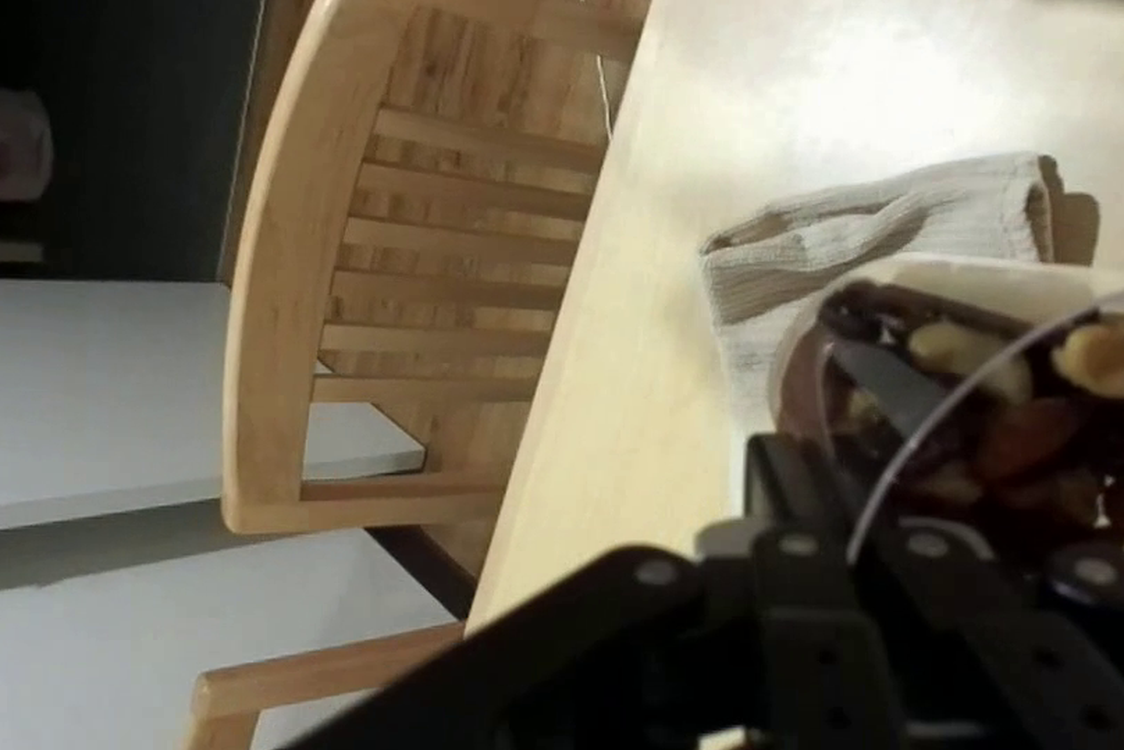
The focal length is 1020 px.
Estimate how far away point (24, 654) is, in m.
1.503
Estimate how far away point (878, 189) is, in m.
0.503
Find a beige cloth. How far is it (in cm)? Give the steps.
Position in the image: (963, 209)
Edges: (719, 344), (1036, 156)
Size in the image = √((1036 - 719)² + (344 - 156)²) = 369 px
Actual size ≈ 18.8 cm
Depth = focal length × actual size / size in the image = 1020 × 18.8 / 369 = 52.0 cm
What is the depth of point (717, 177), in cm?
60.3
